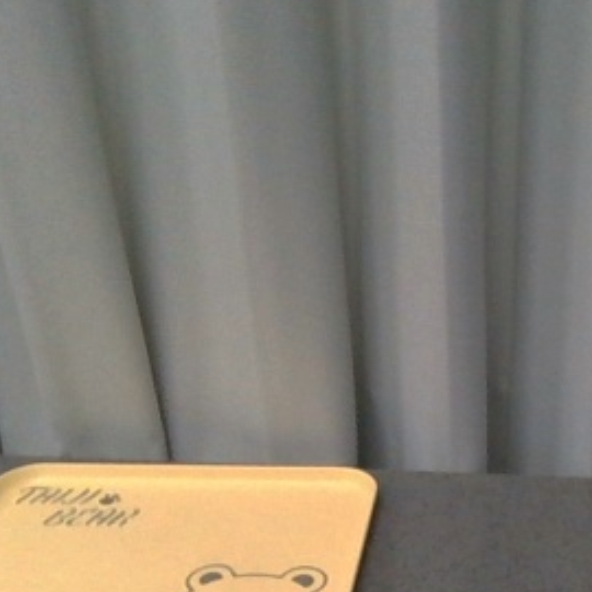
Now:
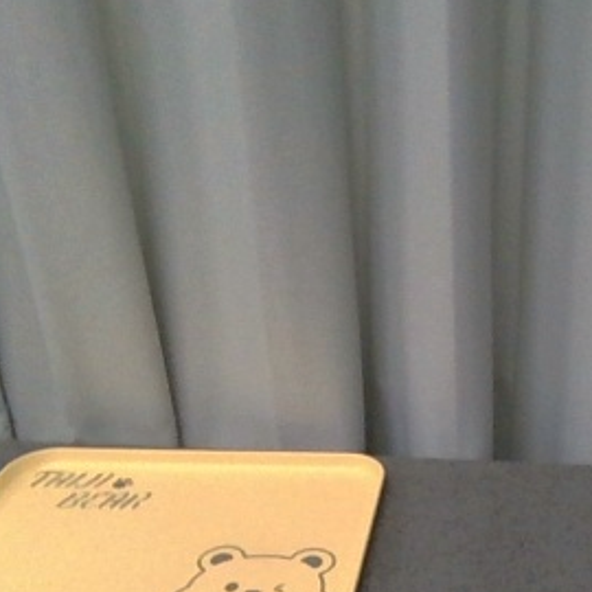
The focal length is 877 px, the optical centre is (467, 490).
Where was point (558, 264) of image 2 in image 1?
[552, 273]
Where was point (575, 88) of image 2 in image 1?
[569, 95]
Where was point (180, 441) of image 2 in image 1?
[170, 455]
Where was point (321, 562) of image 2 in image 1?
[312, 581]
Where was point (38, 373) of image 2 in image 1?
[23, 387]
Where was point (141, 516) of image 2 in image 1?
[128, 534]
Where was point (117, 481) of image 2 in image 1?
[104, 497]
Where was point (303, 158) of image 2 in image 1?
[292, 168]
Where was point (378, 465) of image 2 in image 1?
[370, 480]
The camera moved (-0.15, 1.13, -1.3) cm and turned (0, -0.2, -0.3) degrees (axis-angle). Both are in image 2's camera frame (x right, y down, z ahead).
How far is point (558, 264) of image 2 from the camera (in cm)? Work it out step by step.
Match in image 1: (552, 273)
Lens distortion: small
Corrected for the turn = (552, 273) rotated by (0, 0.2, 0.3) degrees = (556, 273)
Shift in y = 273 - 264 = 9 px, too small to triangulate
Estimated depth ≈ 68.0 cm
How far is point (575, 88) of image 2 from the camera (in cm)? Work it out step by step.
Match in image 1: (569, 95)
Lens distortion: small
Corrected for the turn = (569, 95) rotated by (0, 0.2, 0.3) degrees = (574, 95)
Shift in y = 95 - 88 = 7 px, too small to triangulate
Estimated depth ≈ 61.5 cm
